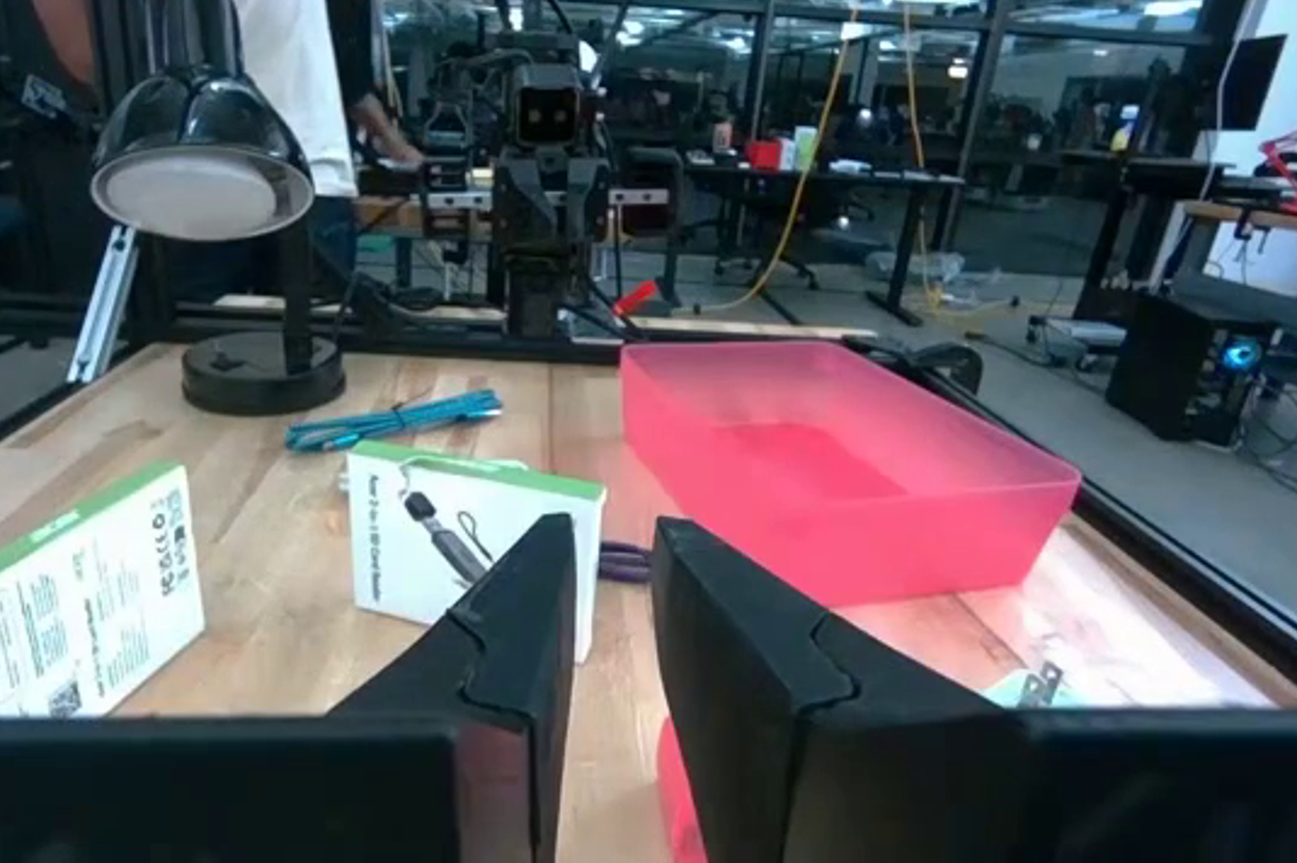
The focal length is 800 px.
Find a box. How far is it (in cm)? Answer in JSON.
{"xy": [32, 636], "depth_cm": 26.9}
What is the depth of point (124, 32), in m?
0.587
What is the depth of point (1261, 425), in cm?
299.5
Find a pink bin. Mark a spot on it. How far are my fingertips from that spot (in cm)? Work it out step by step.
Where the fingertips would meet: at (632, 563), depth: about 10.9 cm
Pink bin: at (786, 423), depth: about 64.7 cm
Ahead = object depth - fingertip depth = 64.7 - 10.9 = 53.8 cm
Right of the fingertips: about 17.8 cm
Down from the fingertips: about -2.3 cm
Straight-line distance = sqrt(ahead^2 + right^2 + down^2) = sqrt(53.8^2 + 17.8^2 + (-2.3)^2) = 56.7 cm
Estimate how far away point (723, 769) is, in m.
0.079
